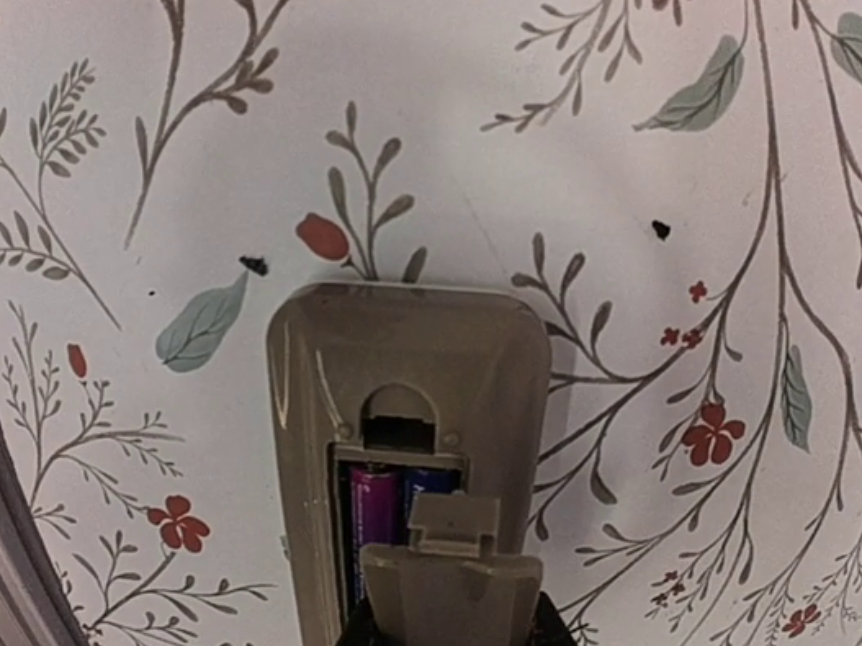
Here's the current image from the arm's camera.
> What is the depth gap between the gripper fingertips and the purple-wrapped battery @ x=373, y=483, along the approach direction only?
0.01 metres.
> Quick one: is the purple-wrapped battery @ x=373, y=483 leftward of the tool tip?
Yes.
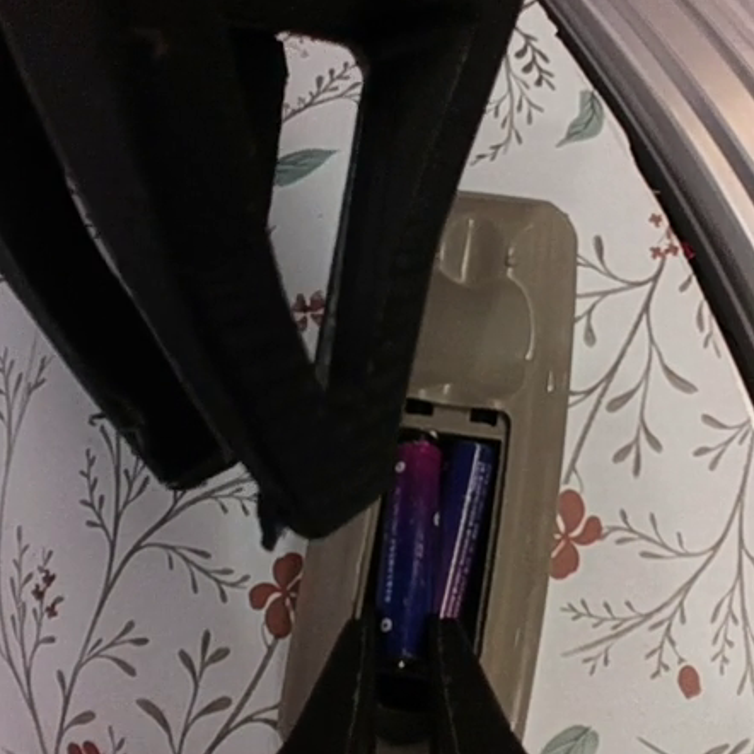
> What is the depth gap between the gripper fingertips and the battery @ x=411, y=512, along the approach direction only?
0.02 metres.
